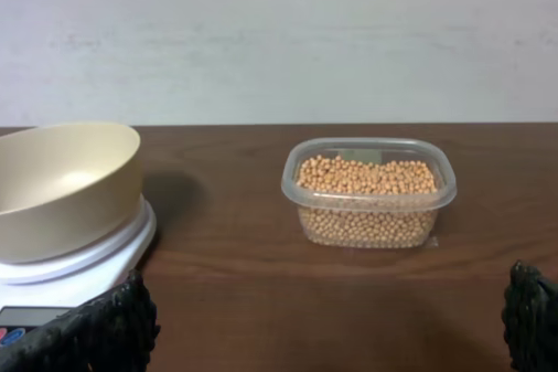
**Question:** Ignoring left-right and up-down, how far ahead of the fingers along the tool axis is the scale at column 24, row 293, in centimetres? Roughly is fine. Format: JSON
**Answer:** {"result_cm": 15}

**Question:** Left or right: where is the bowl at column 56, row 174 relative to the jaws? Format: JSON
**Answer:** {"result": "left"}

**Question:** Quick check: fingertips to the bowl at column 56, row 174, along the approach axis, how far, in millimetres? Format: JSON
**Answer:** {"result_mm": 270}

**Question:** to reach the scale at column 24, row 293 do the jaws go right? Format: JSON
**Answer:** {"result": false}

